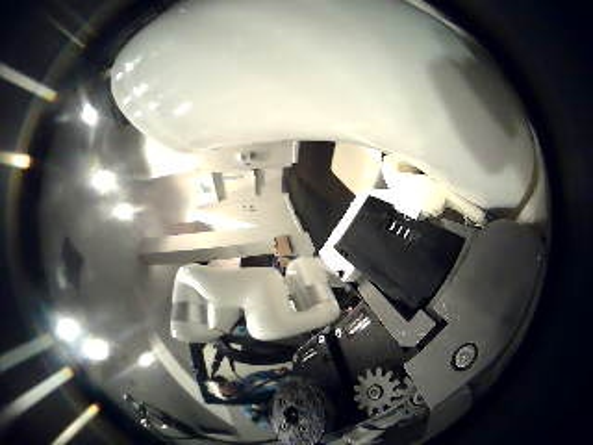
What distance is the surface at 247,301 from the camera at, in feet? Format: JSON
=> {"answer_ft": 0.8}
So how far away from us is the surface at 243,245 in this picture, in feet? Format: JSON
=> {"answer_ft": 8.8}
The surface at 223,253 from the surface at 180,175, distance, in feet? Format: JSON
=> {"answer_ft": 6.9}
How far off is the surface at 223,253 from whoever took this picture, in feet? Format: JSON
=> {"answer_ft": 8.8}
